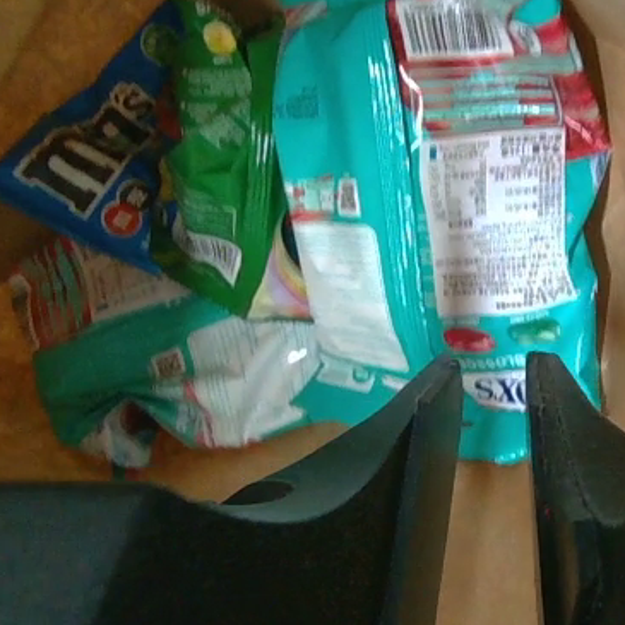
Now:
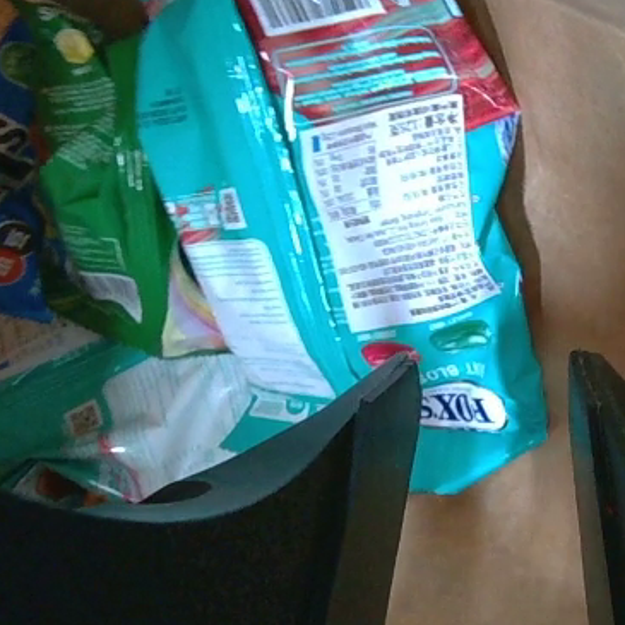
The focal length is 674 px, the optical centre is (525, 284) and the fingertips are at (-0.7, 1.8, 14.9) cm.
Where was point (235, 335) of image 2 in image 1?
[324, 306]
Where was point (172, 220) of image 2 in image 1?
[287, 199]
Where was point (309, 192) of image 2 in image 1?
[420, 193]
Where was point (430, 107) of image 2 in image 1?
[538, 135]
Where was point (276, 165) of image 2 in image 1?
[397, 166]
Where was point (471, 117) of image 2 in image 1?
[571, 149]
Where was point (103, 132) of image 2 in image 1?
[239, 116]
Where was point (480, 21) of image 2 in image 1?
[593, 74]
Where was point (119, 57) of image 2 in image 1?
[257, 52]
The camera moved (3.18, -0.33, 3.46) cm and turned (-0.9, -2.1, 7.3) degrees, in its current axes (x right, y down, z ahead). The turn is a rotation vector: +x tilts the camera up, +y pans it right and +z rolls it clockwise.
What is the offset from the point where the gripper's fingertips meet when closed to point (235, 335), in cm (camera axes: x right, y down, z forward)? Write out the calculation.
In image 1: (324, 306)
Lens distortion: small
Without the rotation = (324, 306) rotated by (0.9, 2.1, -7.3) degrees = (354, 319)
Disparity in x = 354 - 235 = 119 px
Pixels from centre = 354 - 525 = -171 px
Depth = (focal length * move right - pixels from centre * move ahead) / disparity = (674 * 3.18 - (-171) * 3.46) / 119 = (2143.32 - (-591.66)) / 119 = 2734.98 / 119 = 23.0 cm
Right of the camera = (x - centre x) * depth / focal length = (235 - 525) * 23.0 / 674 = -9.9 cm
Down from the camera = (y - centre y) * depth / focal length = (335 - 284) * 23.0 / 674 = 1.7 cm
From the fingertips = (right, down, depth) - fingertips = (-9.9, 1.7, 23.0) - (-0.7, 1.8, 14.9) = (-9.2, -0.1, 8.1) cm
Between the fingers? no
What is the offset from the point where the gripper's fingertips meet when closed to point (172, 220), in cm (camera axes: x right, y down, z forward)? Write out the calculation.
In image 1: (287, 199)
Lens distortion: small
Without the rotation = (287, 199) rotated by (0.9, 2.1, -7.3) degrees = (305, 218)
Disparity in x = 305 - 172 = 133 px
Pixels from centre = 305 - 525 = -220 px
Depth = (focal length * move right - pixels from centre * move ahead) / disparity = (674 * 3.18 - (-220) * 3.46) / 133 = (2143.32 - (-761.2)) / 133 = 2904.52 / 133 = 21.8 cm
Right of the camera = (x - centre x) * depth / focal length = (172 - 525) * 21.8 / 674 = -11.4 cm
Down from the camera = (y - centre y) * depth / focal length = (220 - 284) * 21.8 / 674 = -2.1 cm
From the fingertips = (right, down, depth) - fingertips = (-11.4, -2.1, 21.8) - (-0.7, 1.8, 14.9) = (-10.7, -3.9, 6.9) cm
Between the fingers? no
